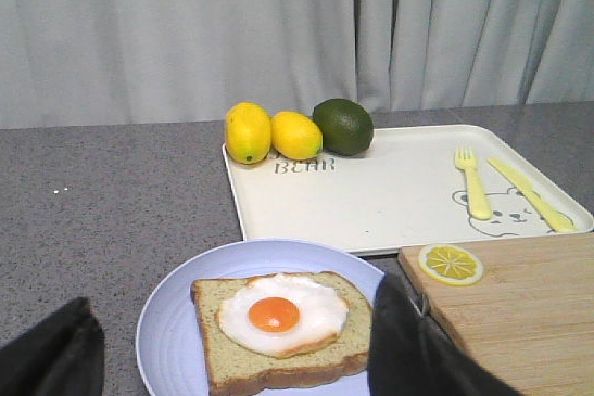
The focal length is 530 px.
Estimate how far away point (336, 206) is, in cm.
61.0
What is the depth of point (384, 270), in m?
0.515
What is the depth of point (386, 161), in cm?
70.0
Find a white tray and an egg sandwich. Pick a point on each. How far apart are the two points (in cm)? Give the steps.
White tray: pixel (377, 196), depth ≈ 62.8 cm
Egg sandwich: pixel (279, 332), depth ≈ 40.4 cm
Offset across the image ≈ 17.1 cm
Depth offset = 62.8 − 40.4 = 22.4 cm
Total distance = √(offset across the image² + depth offset²) = √(17.1² + 22.4²) = 28.2 cm
